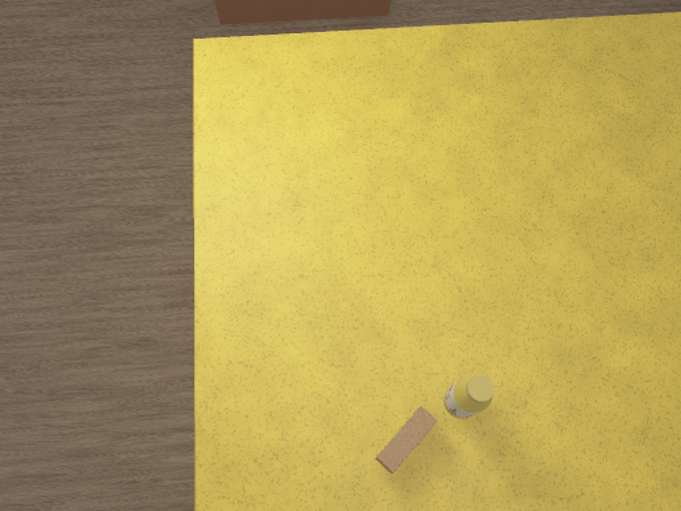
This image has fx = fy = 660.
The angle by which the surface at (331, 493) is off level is 0°.
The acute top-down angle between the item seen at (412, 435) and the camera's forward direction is 41°.
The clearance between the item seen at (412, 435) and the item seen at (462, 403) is 2.3 centimetres.
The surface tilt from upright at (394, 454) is 90°.
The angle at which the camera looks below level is 71°.
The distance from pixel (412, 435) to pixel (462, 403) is 8.4 centimetres.
